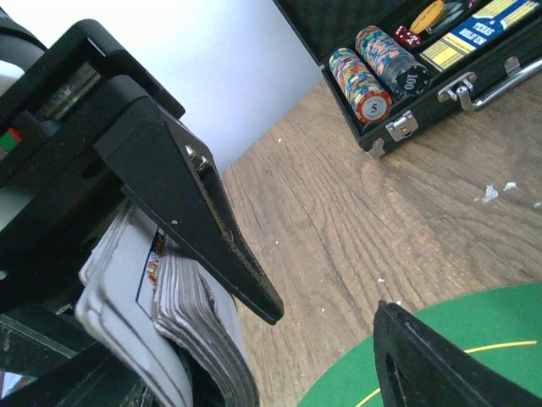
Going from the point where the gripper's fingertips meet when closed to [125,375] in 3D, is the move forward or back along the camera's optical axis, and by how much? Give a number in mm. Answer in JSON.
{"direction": "back", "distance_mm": 25}

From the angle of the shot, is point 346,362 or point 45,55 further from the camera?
point 346,362

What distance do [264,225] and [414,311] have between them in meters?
0.22

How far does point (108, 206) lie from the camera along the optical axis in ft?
0.41

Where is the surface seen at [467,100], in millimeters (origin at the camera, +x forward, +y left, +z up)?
(303, -184, 95)

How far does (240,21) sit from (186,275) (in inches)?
20.83

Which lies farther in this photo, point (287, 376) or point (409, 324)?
point (287, 376)

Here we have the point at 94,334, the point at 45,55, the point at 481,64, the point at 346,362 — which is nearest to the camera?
the point at 94,334

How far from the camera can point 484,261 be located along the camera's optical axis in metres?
0.24

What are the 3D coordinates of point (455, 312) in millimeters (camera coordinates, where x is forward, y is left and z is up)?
(238, -135, -79)

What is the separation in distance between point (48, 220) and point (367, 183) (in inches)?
12.33

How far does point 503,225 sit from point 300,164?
25.7cm

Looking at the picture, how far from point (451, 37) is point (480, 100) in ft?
0.28

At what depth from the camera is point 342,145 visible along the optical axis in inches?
16.50

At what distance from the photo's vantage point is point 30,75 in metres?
0.09

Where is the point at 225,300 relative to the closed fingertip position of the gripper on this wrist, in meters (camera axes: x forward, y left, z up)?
(0.003, 0.015, 0.005)

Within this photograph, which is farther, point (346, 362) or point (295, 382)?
point (295, 382)

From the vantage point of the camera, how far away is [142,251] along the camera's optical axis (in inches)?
3.47

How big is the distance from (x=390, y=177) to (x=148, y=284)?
30.9 centimetres

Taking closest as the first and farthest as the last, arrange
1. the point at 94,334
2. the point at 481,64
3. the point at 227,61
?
1. the point at 94,334
2. the point at 481,64
3. the point at 227,61

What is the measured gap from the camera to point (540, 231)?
0.23 metres

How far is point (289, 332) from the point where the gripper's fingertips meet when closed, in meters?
0.25

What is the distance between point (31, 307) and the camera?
4.08 inches

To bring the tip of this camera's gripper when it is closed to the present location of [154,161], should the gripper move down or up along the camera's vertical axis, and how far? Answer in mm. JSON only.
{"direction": "up", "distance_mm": 46}

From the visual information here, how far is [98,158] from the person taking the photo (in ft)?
0.32

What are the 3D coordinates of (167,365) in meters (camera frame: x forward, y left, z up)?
(0.072, 0.022, -0.035)

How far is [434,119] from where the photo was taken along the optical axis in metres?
0.33
